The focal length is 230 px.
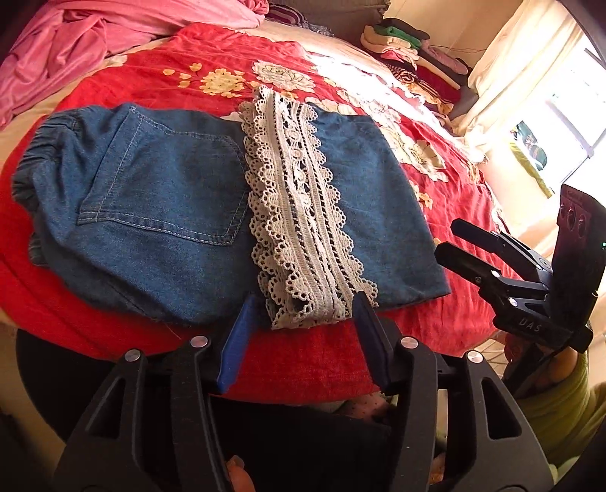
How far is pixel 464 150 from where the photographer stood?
1.238 m

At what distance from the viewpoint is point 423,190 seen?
0.902ft

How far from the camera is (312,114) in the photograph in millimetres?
210

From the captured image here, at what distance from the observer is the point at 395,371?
65 mm

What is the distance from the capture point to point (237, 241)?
141 mm

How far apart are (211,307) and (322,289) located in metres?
0.059

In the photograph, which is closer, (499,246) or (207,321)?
(207,321)

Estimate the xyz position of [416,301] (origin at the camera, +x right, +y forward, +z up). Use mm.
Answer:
(94, 171, -50)

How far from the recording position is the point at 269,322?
0.131 meters

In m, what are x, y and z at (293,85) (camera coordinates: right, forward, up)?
(-0.014, 0.304, 0.242)

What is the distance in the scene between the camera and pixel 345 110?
324mm

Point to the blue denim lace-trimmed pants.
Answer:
(212,211)

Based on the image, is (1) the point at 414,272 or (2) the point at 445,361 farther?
(1) the point at 414,272

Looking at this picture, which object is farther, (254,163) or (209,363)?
(254,163)

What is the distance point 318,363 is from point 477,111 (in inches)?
79.39

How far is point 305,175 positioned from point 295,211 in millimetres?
41

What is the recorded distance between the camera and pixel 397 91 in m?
0.625

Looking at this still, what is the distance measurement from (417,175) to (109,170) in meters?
0.339
